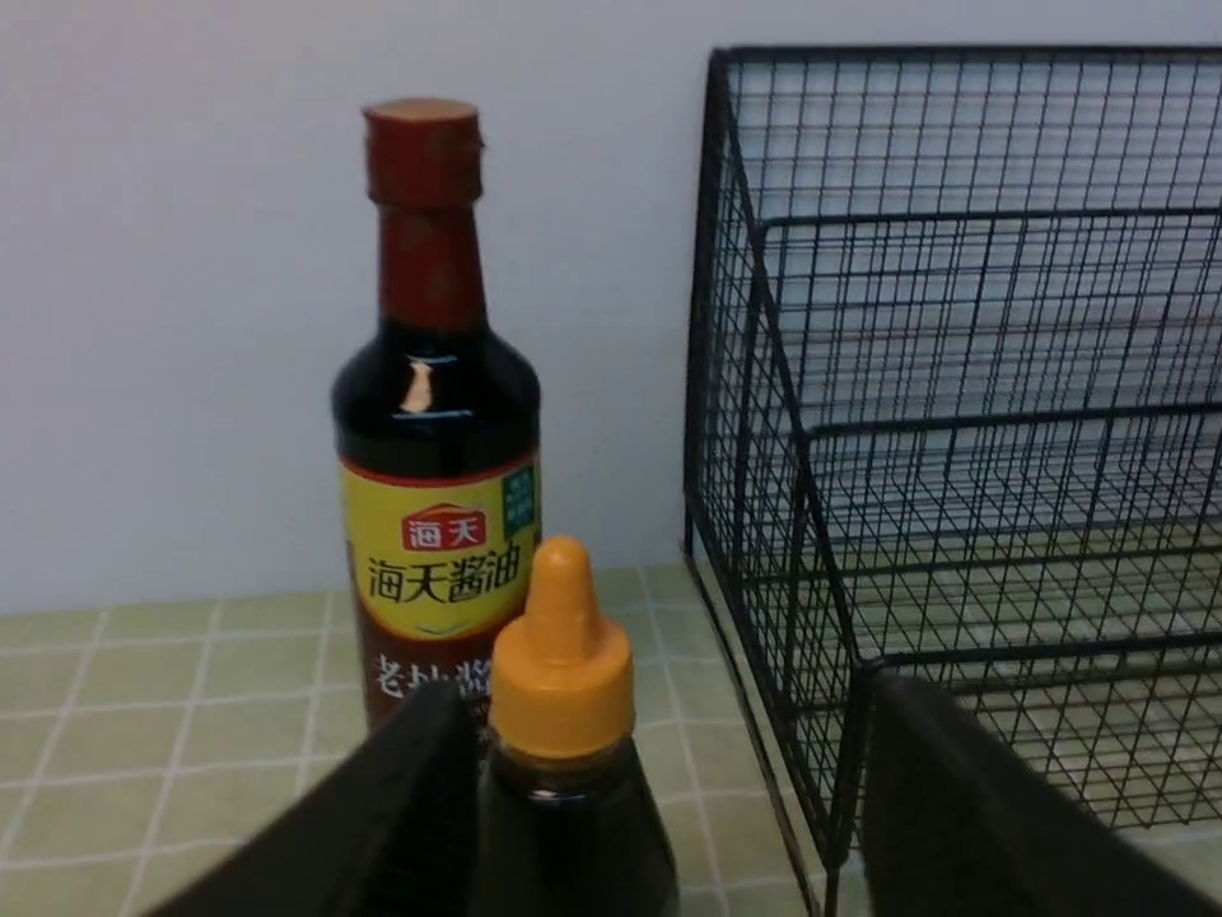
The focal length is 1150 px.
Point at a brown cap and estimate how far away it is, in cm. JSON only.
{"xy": [423, 142], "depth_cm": 29.4}
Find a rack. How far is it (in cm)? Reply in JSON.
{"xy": [1074, 269], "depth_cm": 52.4}
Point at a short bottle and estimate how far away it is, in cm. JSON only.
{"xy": [575, 861], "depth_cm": 25.0}
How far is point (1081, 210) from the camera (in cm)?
47.7
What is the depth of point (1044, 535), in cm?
58.3
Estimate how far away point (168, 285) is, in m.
0.455
